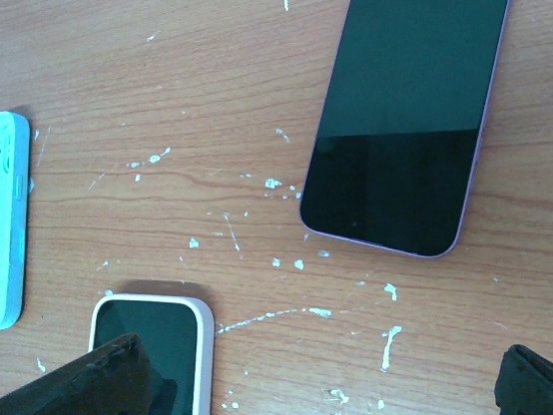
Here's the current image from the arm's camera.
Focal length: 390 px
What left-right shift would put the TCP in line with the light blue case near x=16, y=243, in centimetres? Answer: Should be 20.7 centimetres left.
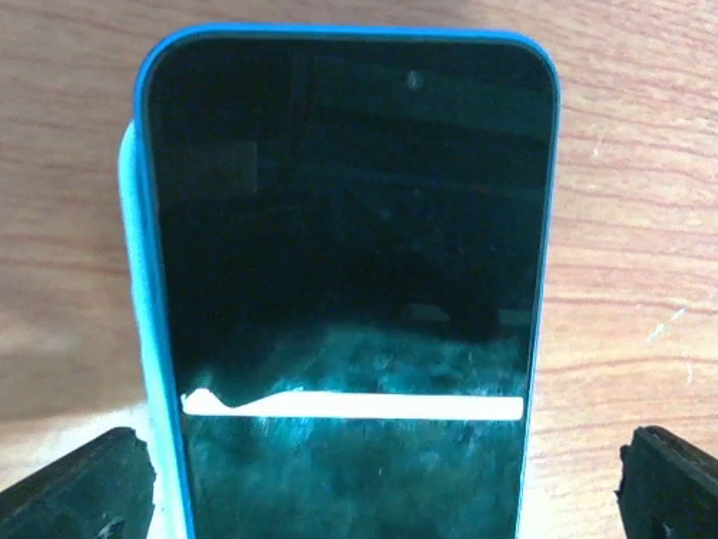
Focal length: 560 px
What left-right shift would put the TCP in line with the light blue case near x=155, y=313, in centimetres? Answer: Should be 3.7 centimetres left.
